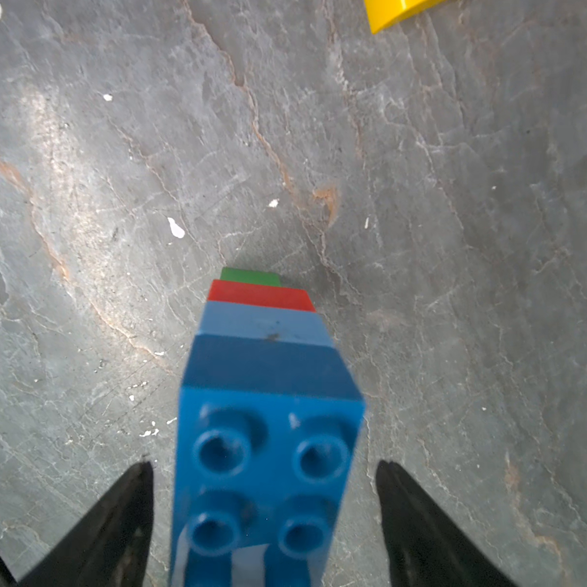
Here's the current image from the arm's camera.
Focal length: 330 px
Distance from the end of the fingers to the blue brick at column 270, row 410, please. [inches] Roughly 2.0 inches.
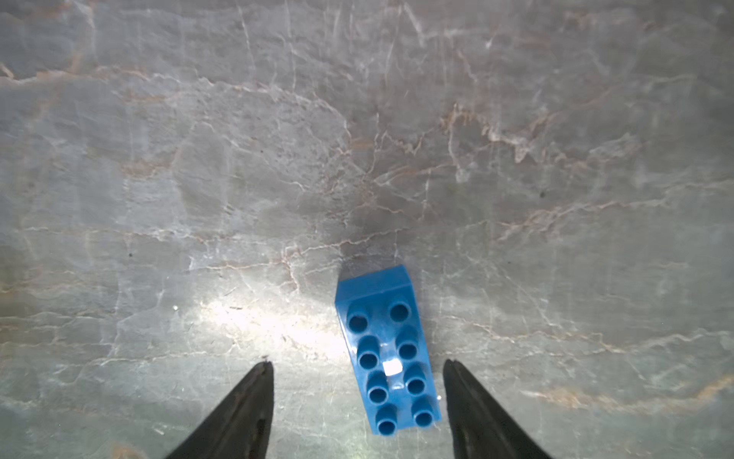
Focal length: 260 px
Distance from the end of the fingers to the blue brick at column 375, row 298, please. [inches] Roughly 1.0 inches.
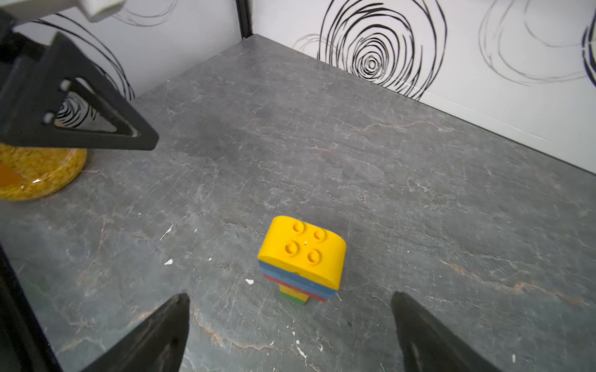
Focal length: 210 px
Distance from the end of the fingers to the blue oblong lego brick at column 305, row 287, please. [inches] Roughly 3.2 inches.
